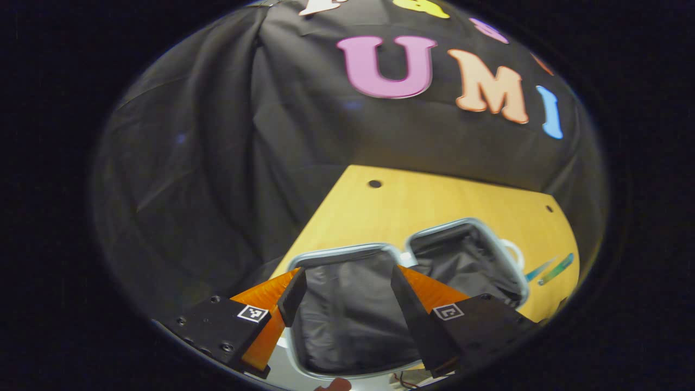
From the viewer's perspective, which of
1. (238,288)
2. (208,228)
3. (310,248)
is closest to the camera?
(310,248)

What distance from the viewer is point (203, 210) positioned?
469mm

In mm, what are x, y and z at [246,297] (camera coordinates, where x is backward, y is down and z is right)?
(-75, 68, -61)

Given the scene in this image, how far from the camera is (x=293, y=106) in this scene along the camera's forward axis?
590 millimetres

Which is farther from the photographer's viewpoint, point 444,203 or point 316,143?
point 316,143

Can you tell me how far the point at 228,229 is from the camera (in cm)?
60.1

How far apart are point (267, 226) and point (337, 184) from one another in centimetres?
46.9

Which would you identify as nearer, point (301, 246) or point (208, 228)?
point (301, 246)

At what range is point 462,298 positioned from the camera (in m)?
0.071

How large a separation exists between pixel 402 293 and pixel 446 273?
0.271 metres

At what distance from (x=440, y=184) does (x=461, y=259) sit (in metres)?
0.375

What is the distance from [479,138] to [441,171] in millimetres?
223

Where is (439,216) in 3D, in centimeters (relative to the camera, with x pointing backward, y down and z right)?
(-45.9, 6.1, 27.2)

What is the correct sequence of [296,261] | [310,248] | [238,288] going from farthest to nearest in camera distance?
1. [238,288]
2. [310,248]
3. [296,261]

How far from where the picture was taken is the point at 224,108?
436mm

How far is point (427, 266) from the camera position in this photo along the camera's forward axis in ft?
1.012

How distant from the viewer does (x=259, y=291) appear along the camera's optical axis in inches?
3.45

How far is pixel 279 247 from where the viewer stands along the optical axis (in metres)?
0.897

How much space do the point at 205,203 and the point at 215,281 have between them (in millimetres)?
404

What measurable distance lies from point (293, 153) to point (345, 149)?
0.243 m

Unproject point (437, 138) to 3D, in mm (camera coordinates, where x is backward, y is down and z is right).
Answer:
(-530, -244, 324)

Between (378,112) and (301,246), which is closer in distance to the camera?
(301,246)

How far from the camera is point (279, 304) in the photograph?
7.7 cm
